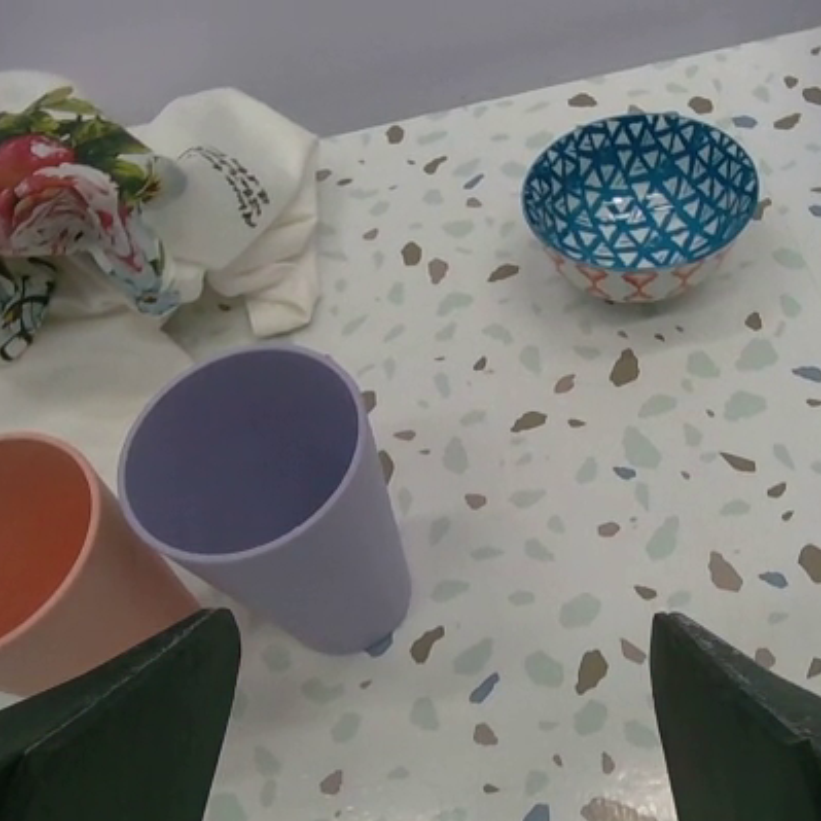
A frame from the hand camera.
<question>To get the orange cup near (5, 577) out of the picture by the shortest sideways route, do I slide it right or left? Format: JSON</question>
<answer>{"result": "left"}</answer>
<question>If someone accidentally deleted half the image and the small blue triangle-patterned bowl near (640, 200) survived, which half went, left or right? Format: JSON</question>
<answer>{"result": "left"}</answer>
<question>If the image is cropped to the columns between its left edge and the purple cup near (252, 482)'s center, is the orange cup near (5, 577)'s center inside the crop? Format: JSON</question>
<answer>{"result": "yes"}</answer>
